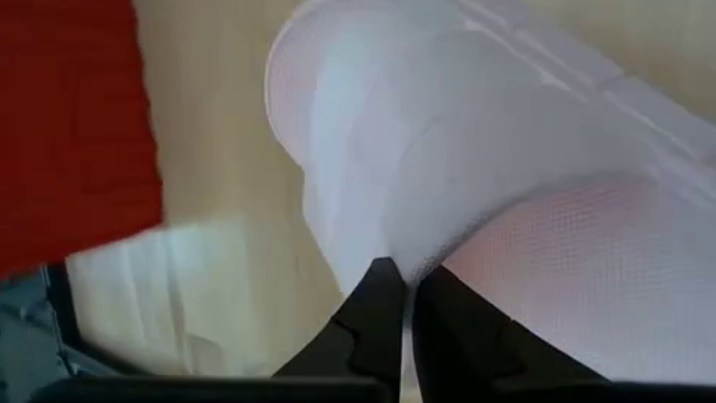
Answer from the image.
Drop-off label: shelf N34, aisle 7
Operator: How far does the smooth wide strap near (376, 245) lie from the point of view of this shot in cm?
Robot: That's 10.9 cm.
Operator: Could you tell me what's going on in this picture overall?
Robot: A black two-fingered gripper is reaching over a light wood-coloured surface toward a pale, pinkish-white item with a smooth curved band and a finely textured area. Something bright red lies off to the left, and there is a dark-edged area in the lower left corner. The view is a little blurry.
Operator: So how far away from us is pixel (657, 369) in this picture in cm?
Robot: I'd estimate 12.5 cm.
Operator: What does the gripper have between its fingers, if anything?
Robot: It is pinching the edge of the smooth, curved band on the pale pinkish-white item.
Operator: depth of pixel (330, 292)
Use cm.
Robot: The depth is 28.1 cm.
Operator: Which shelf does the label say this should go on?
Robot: The label says it should go on shelf N34.
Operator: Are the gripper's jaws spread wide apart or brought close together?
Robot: The jaws are brought close together at their tips.
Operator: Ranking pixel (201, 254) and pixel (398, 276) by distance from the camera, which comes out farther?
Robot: Pixel (201, 254) is further.
